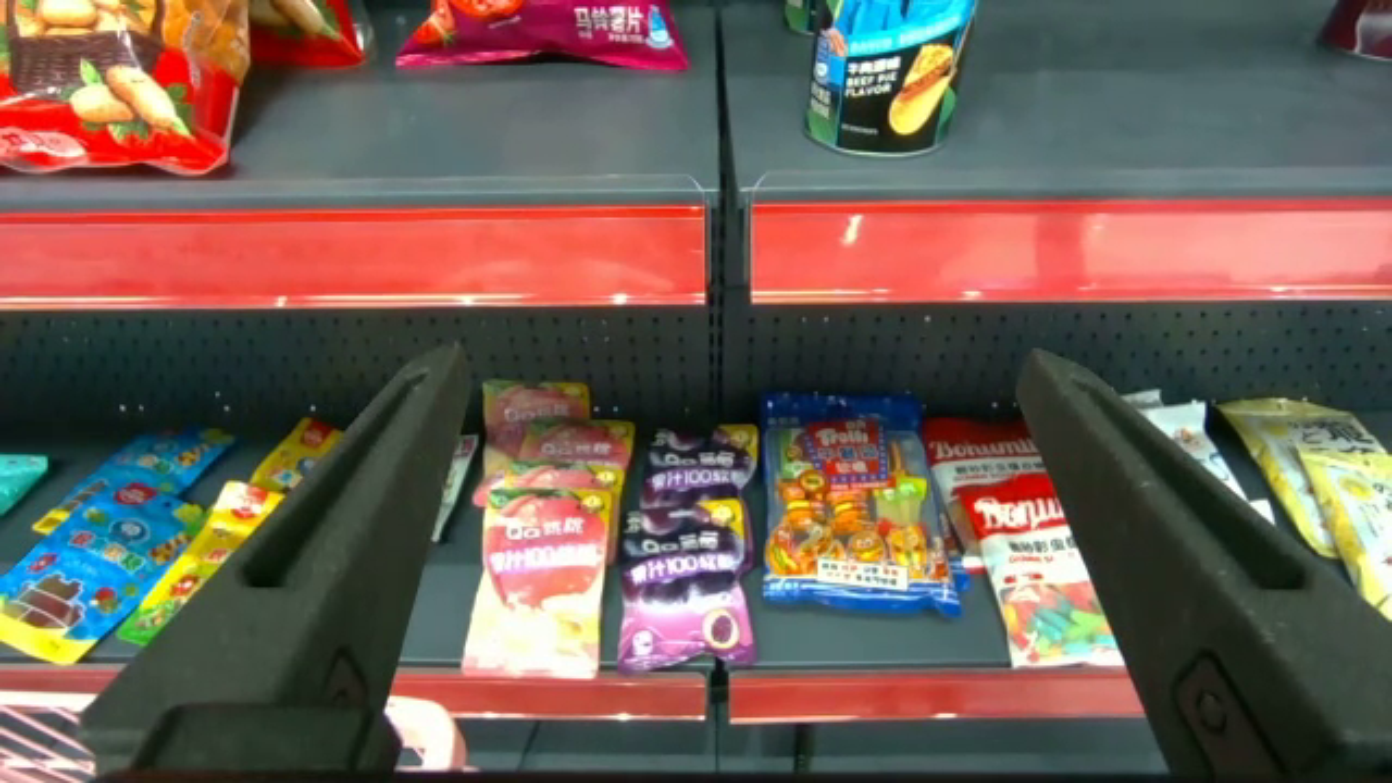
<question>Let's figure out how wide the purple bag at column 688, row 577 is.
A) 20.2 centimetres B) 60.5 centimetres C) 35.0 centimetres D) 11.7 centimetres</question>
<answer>D</answer>
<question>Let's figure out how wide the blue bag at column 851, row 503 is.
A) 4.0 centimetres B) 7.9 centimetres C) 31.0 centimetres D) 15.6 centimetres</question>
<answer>D</answer>
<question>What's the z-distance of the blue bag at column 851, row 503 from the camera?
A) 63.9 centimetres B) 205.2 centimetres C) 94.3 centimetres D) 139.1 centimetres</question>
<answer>A</answer>
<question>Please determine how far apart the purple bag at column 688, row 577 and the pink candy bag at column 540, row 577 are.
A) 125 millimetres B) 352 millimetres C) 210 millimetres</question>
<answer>A</answer>
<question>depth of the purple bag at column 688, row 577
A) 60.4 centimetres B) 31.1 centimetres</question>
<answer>A</answer>
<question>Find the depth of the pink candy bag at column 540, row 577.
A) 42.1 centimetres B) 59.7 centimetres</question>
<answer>B</answer>
